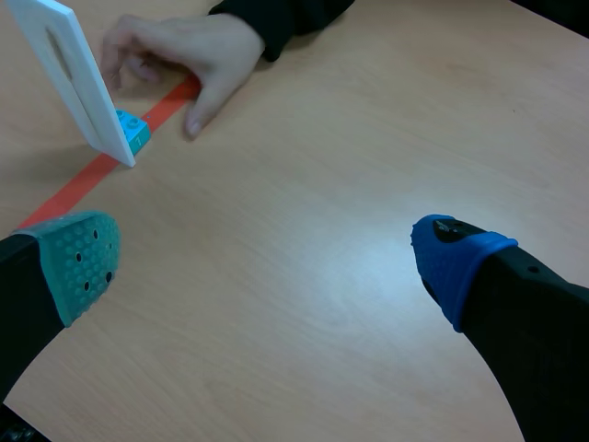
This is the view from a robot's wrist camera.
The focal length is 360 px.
Prompt: Guess how far the spot at pixel <71, 48> is from the lens. In inches, please. Answer in a sentence.
Response: The distance between the lens and the spot at pixel <71, 48> is 8.7 inches.

Prompt: Work out how far the card located at <69, 75> is from the camera's viewpoint. In inches, please. Answer in a sentence.
Response: The distance from the camera to the card located at <69, 75> is 9.7 inches.

Prompt: What's the spatial distance between the spot at pixel <448, 22> and the card located at <69, 75>, in inches? Answer in a sentence.
Response: The distance from the spot at pixel <448, 22> to the card located at <69, 75> is 17.8 inches.

Prompt: In the actual world, the spot at pixel <392, 138> is how far from the spot at pixel <1, 180>, in inches? Answer in a sentence.
Response: The real-world distance between the spot at pixel <392, 138> and the spot at pixel <1, 180> is approximately 14.5 inches.

Prompt: How far away from the viewer does the spot at pixel <448, 22> sit, in inches? Answer in a sentence.
Response: In camera coordinates, the spot at pixel <448, 22> has a depth of 18.6 inches.

Prompt: does the camera sit more than 9 inches from the spot at pixel <1, 180>
True or false?
Response: True.

Prompt: Estimate the real-world distance between the spot at pixel <305, 93> and the spot at pixel <386, 156>. In inches, please. Answer in a sentence.
Response: The spot at pixel <386, 156> lies at a distance from the spot at pixel <305, 93> of about 4.4 inches.

Prompt: How far back from the lens is the spot at pixel <102, 84>, in inches? Answer in a sentence.
Response: The camera sees the spot at pixel <102, 84> at a depth of 9.6 inches.

